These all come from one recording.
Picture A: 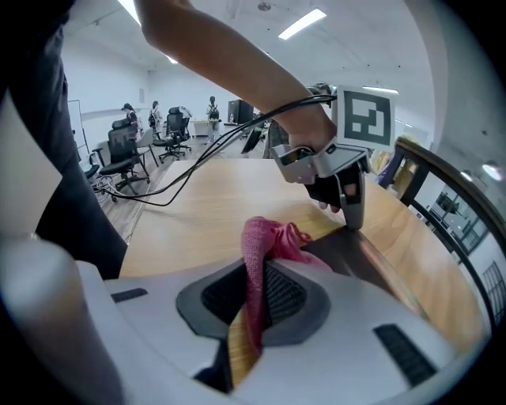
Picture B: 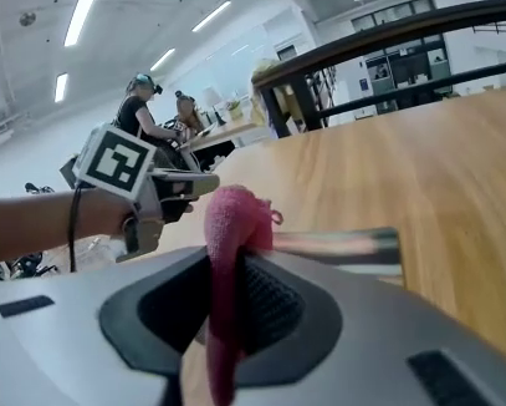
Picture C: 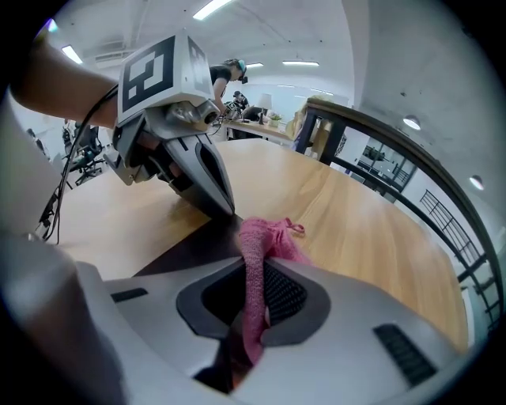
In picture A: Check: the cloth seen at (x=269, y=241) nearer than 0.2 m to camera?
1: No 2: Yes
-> 2
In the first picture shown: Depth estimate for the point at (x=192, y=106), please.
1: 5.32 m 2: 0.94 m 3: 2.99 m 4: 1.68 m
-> 3
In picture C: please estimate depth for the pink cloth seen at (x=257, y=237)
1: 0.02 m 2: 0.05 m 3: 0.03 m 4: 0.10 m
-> 4
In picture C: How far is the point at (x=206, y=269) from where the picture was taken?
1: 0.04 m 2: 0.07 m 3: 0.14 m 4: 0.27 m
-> 2
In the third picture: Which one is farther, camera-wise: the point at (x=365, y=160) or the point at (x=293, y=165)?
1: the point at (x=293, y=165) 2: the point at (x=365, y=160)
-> 2
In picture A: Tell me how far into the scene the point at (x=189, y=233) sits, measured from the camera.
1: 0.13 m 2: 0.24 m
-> 1
